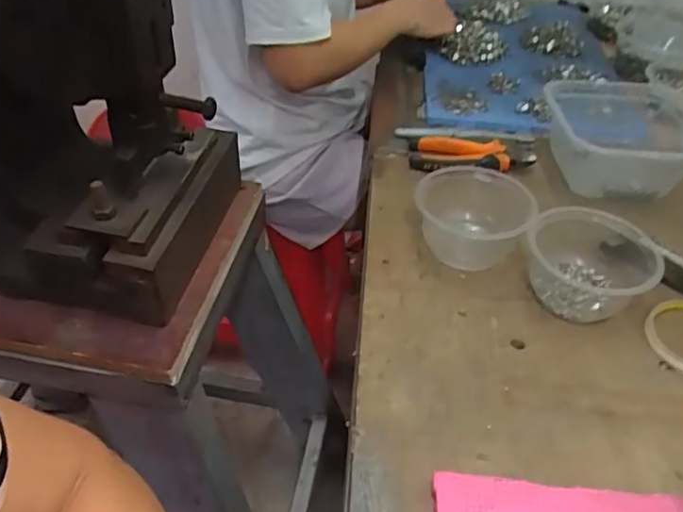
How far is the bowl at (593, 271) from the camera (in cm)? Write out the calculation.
Edges: (526, 264), (664, 264)
Physical size: about 13.1 cm
Apparent size = 664 - 526 = 138 px
Focal length: about 580 px
Depth = focal length * physical size / apparent size = 580 * 13.1 / 138 = 55.1 cm
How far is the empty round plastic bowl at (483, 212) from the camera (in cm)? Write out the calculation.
Edges: (417, 209), (538, 209)
Physical size: about 12.4 cm
Apparent size = 538 - 417 = 121 px
Depth = focal length * physical size / apparent size = 580 * 12.4 / 121 = 59.4 cm
